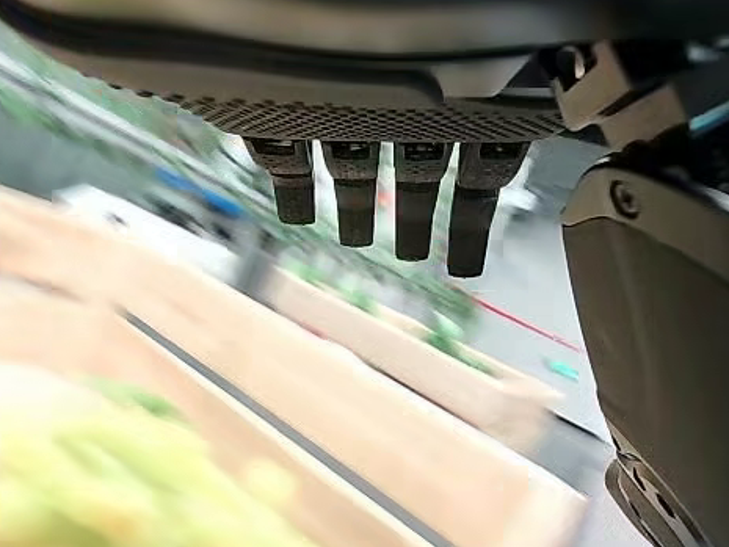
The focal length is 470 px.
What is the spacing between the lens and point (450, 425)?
29.8 cm

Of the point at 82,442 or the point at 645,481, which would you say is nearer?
the point at 645,481

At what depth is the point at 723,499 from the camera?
0.063 m

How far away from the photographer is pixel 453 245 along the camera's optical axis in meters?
0.170

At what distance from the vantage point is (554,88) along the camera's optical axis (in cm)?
6.3

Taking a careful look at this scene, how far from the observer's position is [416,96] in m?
0.063

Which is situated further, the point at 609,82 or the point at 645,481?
the point at 645,481

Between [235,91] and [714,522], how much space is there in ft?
0.294

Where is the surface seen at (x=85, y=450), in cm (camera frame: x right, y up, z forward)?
(-13.8, -8.8, 24.0)

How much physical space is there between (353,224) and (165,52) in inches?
4.79

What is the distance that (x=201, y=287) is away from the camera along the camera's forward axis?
0.442 m

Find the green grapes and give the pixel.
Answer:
(163,546)

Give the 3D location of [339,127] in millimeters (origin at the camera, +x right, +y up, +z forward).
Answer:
(-4, 26, 87)

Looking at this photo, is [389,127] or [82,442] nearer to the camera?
[389,127]

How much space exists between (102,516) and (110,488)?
0.013 metres

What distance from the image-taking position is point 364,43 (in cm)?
5.2

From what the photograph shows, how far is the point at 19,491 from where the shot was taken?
8.87 inches

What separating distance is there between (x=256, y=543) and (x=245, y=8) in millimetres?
233
